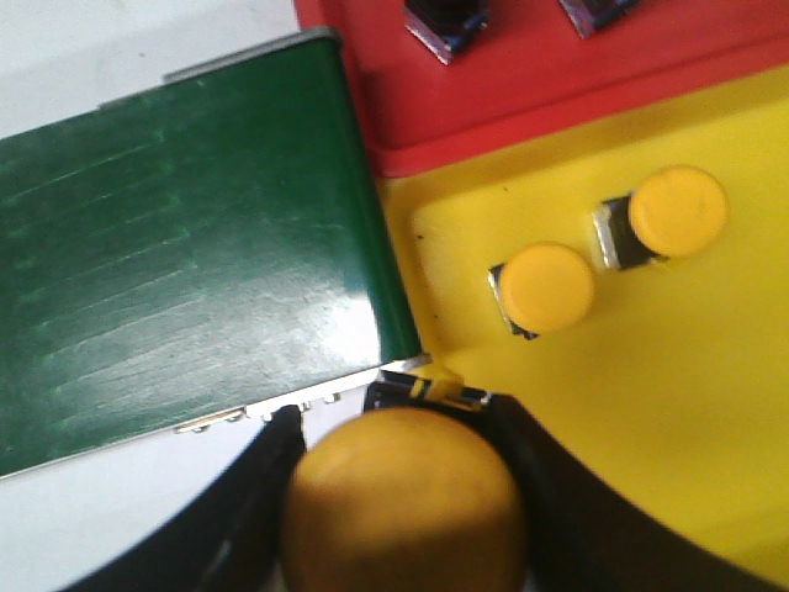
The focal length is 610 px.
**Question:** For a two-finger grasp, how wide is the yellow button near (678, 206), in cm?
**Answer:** approx. 3.6 centimeters

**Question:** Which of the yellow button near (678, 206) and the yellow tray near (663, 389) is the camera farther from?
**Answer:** the yellow tray

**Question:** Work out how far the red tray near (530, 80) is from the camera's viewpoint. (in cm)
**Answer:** approx. 32.6 centimeters

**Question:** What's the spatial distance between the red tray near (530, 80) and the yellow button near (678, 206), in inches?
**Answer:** approx. 4.7 inches

